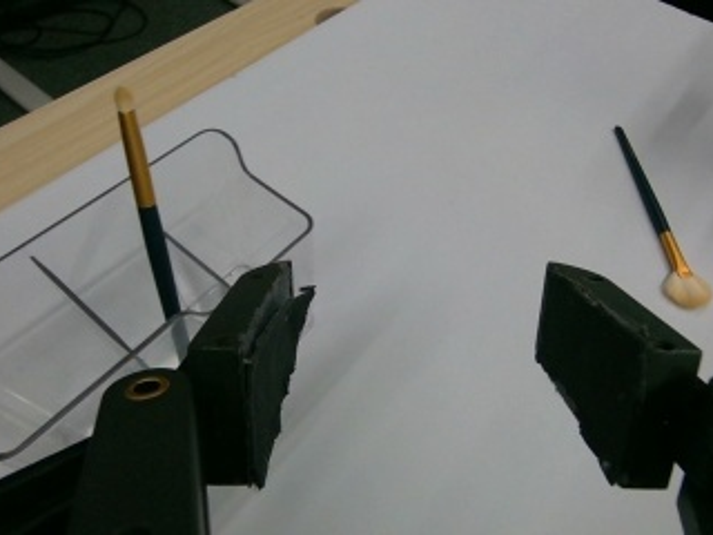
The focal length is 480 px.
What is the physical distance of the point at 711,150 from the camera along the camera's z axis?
36.9 centimetres

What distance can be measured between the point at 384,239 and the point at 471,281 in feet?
0.194

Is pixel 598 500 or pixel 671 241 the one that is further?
pixel 671 241

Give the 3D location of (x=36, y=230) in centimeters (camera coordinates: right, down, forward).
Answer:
(-18.9, -2.2, 29.0)

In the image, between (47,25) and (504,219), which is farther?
(47,25)

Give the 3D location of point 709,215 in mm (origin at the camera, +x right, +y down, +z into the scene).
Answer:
(251, -37, 331)

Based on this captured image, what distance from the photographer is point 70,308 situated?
7.67 inches

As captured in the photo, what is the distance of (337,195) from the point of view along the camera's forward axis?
0.318 metres

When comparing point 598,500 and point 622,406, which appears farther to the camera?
point 598,500

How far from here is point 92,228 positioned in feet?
0.604

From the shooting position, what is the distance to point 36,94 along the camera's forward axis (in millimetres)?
1244

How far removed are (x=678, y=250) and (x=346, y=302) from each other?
0.711 feet

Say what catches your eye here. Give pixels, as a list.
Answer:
- clear plastic compartment organiser (239,195)

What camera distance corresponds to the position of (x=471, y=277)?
0.289 metres

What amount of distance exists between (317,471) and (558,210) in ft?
0.745

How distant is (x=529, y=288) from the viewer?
0.943 ft

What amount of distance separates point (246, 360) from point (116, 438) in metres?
0.019

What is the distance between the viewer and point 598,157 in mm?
355
